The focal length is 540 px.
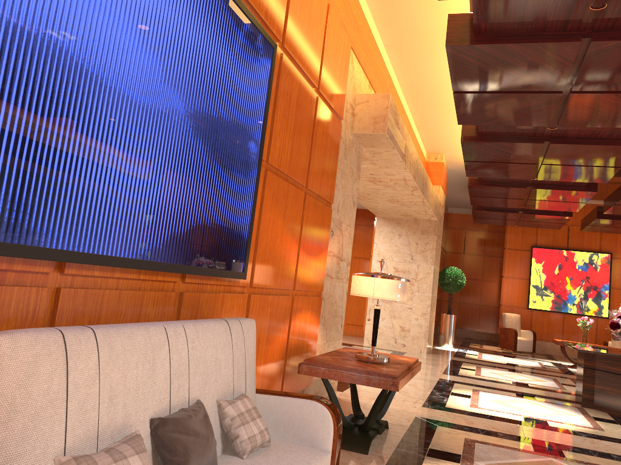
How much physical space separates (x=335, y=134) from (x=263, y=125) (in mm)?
1693

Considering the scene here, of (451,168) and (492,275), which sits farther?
(492,275)

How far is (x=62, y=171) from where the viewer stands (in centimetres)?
175

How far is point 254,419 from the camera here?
2.38 meters

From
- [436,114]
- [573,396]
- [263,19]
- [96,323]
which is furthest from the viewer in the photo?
[436,114]

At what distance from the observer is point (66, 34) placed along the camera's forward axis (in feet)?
5.68

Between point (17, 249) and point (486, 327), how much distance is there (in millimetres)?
17084

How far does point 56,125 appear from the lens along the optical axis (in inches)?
67.6

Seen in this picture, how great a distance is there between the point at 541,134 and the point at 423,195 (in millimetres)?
2208

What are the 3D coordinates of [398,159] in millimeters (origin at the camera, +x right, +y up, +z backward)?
(1059, 619, -6446)

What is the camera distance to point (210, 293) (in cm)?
286

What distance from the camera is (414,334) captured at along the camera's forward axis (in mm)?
10991

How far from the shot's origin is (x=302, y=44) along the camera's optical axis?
390 centimetres

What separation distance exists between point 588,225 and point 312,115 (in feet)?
36.1

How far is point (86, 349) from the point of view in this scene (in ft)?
5.33

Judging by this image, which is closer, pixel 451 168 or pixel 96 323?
pixel 96 323

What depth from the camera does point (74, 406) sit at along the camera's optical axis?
5.05ft

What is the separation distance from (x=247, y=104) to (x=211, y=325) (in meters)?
1.27

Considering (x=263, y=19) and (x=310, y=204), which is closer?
(x=263, y=19)

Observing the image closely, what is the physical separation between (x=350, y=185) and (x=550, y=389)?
5007mm

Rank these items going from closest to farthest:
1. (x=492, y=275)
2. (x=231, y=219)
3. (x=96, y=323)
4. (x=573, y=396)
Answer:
(x=96, y=323) < (x=231, y=219) < (x=573, y=396) < (x=492, y=275)

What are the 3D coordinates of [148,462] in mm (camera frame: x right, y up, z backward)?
(-495, -773, -1646)

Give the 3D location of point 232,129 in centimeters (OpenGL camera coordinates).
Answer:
(-41, 43, -285)
